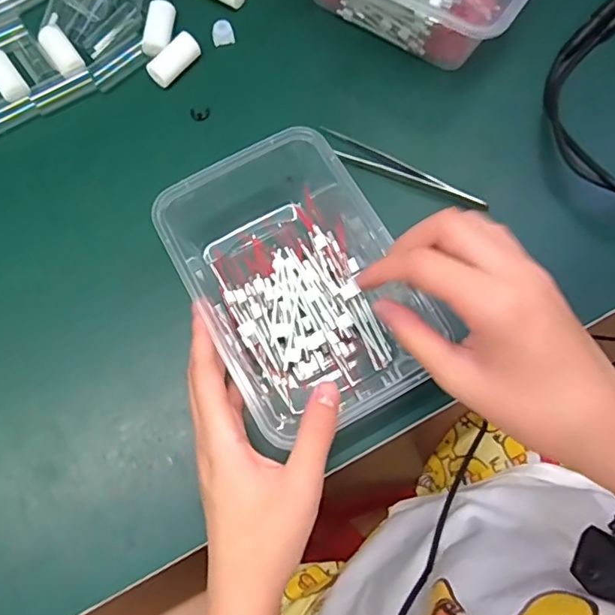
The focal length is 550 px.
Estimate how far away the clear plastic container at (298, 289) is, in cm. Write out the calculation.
Opposite edges: (234, 154), (369, 414)
Physical size ≈ 18.5 cm
Apparent size = √((369 − 234)² + (414 − 154)²) = 293 px
Distance = focal length × physical size ÷ apparent size = 550 × 18.5 ÷ 293 = 34.7 cm
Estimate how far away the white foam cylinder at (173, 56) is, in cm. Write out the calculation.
Opposite edges: (152, 80), (195, 39)
Physical size ≈ 4.5 cm
Apparent size = √((195 − 152)² + (80 − 39)²) = 59 px
Distance = focal length × physical size ÷ apparent size = 550 × 4.5 ÷ 59 = 41.9 cm
